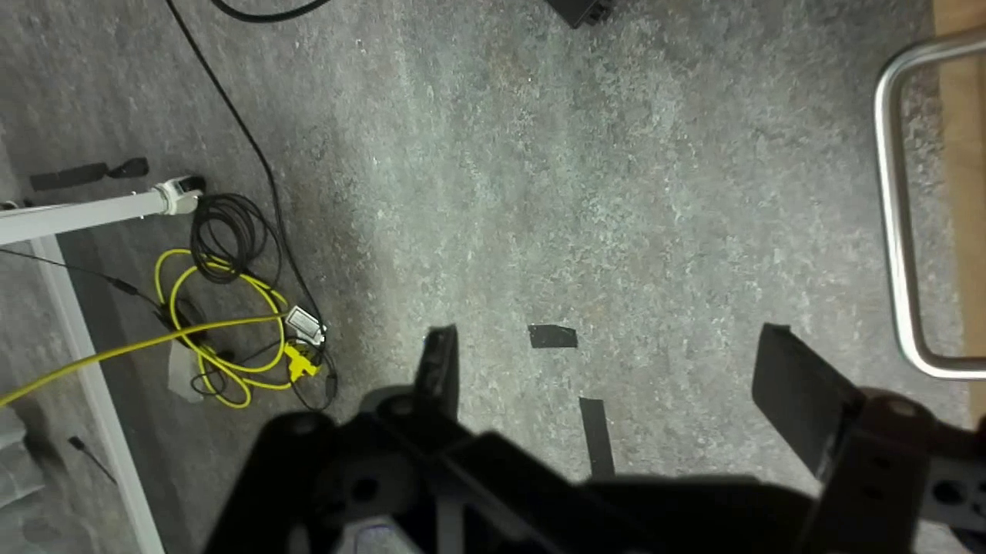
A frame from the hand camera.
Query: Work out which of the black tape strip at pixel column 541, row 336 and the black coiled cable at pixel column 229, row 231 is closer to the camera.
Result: the black tape strip
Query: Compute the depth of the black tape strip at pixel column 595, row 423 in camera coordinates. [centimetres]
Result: roughly 115.2cm
